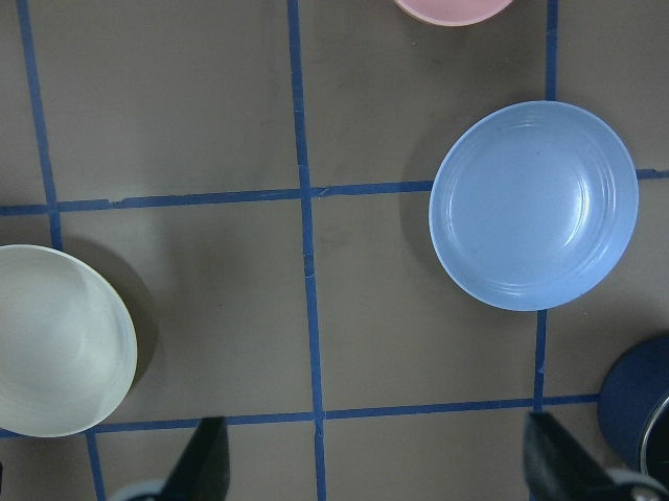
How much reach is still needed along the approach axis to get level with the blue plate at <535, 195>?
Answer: 32.9 cm
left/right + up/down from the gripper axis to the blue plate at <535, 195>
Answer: right by 18.3 cm; up by 7.6 cm
